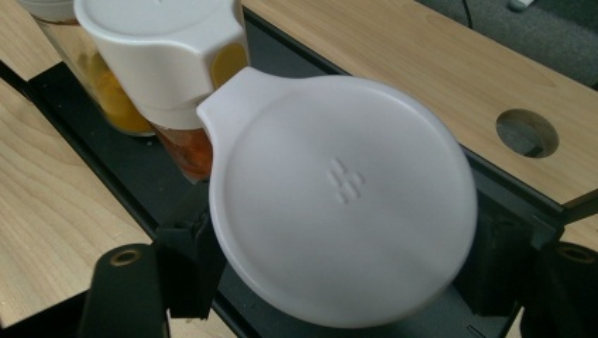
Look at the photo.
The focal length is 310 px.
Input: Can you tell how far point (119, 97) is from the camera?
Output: From the viewpoint of this photo, point (119, 97) is 19.6 cm away.
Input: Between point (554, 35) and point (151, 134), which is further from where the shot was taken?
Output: Checking point (151, 134) against point (554, 35), the farther from the camera turns out to be point (554, 35).
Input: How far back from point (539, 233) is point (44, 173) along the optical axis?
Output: Taking point (539, 233) as the reference, point (44, 173) is farther away by 3.6 cm.
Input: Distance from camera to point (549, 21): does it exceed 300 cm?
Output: No
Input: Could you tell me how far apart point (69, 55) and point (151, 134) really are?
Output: The 3D distance between point (69, 55) and point (151, 134) comes to 7.2 cm.
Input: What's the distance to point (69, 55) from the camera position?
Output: The photo places point (69, 55) at a depth of 17.0 cm.
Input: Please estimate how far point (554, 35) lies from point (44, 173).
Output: Between point (554, 35) and point (44, 173), the distance is 164.8 cm.
